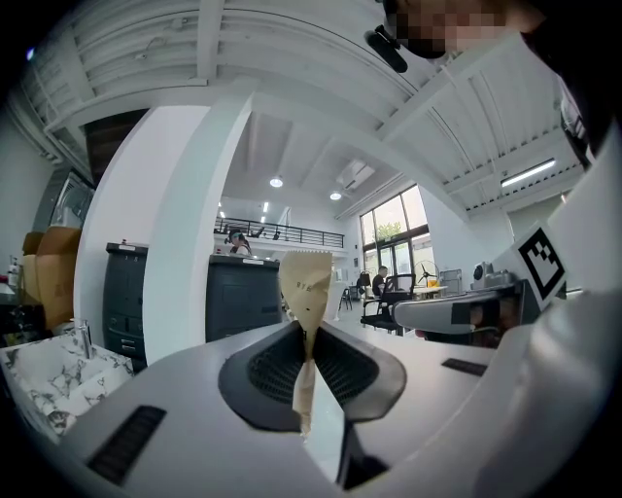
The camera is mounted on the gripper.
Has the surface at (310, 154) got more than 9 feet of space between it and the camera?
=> Yes
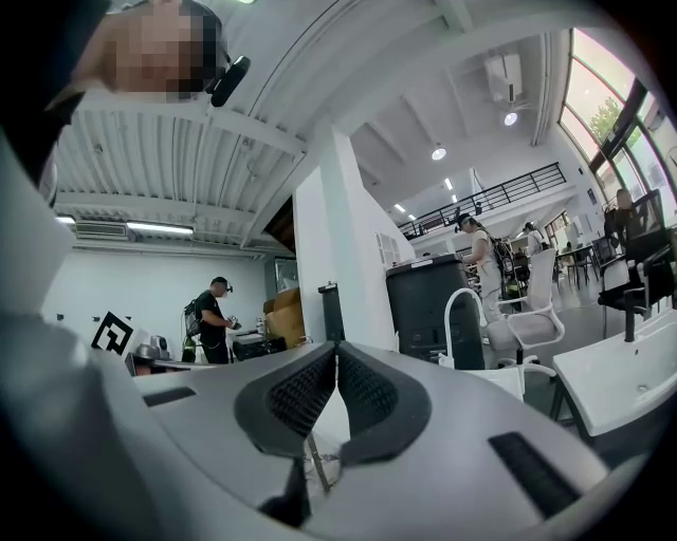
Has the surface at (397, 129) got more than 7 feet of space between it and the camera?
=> Yes
